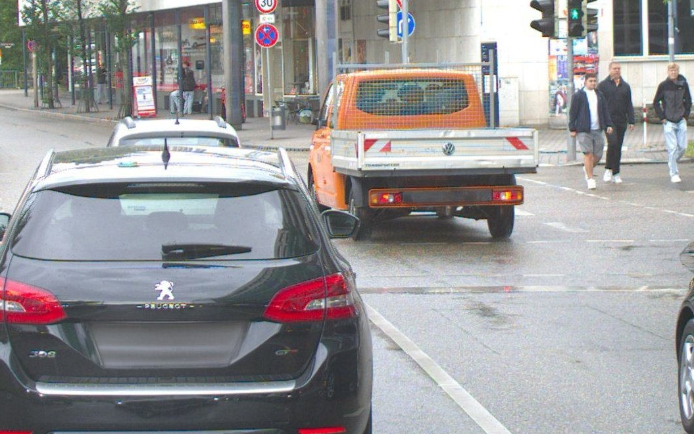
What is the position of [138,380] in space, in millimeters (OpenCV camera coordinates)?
(-820, 637, 8844)

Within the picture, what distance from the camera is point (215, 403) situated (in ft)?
29.0

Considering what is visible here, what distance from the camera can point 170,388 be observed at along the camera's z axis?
29.1 ft

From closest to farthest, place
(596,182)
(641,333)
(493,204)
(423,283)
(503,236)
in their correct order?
(641,333), (423,283), (493,204), (503,236), (596,182)

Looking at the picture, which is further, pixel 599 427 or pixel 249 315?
pixel 599 427

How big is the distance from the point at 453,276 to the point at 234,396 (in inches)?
478

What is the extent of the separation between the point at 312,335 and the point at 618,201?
23154 mm

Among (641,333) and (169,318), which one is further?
(641,333)

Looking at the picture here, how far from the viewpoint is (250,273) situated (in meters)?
8.90

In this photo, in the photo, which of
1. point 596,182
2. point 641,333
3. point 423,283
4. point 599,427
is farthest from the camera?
point 596,182

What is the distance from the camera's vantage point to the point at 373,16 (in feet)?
217

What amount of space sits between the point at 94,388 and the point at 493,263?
1409cm

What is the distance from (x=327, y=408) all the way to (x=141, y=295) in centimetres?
86

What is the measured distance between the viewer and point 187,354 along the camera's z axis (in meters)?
8.88

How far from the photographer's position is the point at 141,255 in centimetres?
894

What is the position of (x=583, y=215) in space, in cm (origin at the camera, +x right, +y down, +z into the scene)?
(308, -3, 2943)

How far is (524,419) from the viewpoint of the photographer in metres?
12.1

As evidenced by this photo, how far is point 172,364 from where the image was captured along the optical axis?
886 cm

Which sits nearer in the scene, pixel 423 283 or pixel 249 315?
pixel 249 315

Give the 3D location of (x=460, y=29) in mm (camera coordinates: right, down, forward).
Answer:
(2938, -4839, 58576)

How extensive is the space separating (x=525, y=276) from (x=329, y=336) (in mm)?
12175

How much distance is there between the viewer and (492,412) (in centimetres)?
1212

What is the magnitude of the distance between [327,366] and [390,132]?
1540cm
